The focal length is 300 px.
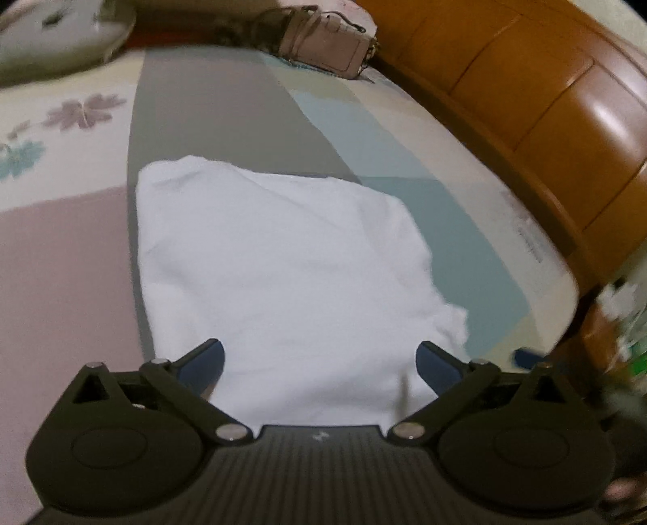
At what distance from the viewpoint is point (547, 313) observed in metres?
0.354

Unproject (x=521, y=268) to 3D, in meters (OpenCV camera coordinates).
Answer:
(0.304, -0.007, 0.386)

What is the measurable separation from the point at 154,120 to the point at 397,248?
29.2 centimetres

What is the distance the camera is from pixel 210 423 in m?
0.064

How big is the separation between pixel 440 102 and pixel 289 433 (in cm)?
89.4

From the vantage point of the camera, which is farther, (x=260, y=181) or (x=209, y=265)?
(x=260, y=181)

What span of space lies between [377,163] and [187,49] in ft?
1.490

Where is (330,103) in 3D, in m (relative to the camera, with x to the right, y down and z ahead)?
(0.017, -0.294, 0.465)

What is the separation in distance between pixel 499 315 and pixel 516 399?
0.275 m

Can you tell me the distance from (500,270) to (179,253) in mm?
374

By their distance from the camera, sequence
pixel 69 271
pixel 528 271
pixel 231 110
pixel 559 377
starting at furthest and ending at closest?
pixel 528 271 → pixel 231 110 → pixel 69 271 → pixel 559 377

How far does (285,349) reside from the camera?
155 millimetres

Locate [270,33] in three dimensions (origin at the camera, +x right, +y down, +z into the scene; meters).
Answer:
(-0.122, -0.588, 0.560)

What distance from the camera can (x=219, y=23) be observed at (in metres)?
0.492

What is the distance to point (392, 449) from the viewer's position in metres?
0.055

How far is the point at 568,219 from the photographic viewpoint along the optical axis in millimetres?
498

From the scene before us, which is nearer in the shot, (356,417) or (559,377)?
(559,377)

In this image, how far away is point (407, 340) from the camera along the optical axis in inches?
7.33

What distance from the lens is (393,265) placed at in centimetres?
22.5

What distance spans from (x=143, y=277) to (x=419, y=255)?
0.210 m

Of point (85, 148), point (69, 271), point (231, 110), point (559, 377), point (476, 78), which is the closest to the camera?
point (559, 377)

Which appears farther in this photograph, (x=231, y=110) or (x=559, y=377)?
(x=231, y=110)

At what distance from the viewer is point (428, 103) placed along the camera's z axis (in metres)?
0.736
